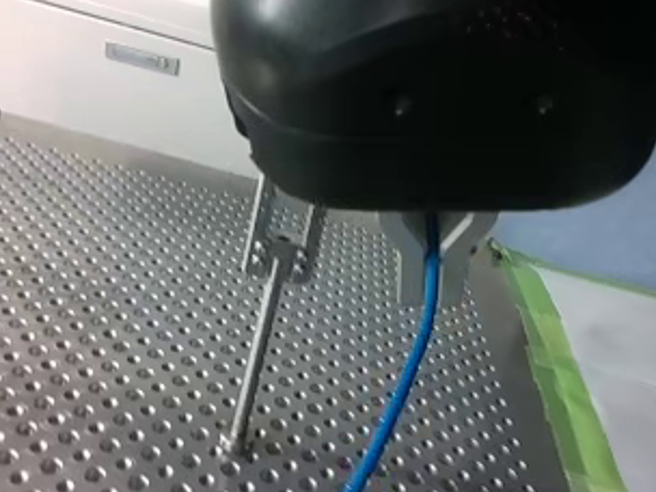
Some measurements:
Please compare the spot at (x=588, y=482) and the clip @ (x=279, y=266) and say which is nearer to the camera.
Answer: the clip @ (x=279, y=266)
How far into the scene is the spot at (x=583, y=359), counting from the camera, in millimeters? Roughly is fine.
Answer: 538 mm
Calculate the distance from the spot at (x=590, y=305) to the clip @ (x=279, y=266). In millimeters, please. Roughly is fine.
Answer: 443 mm
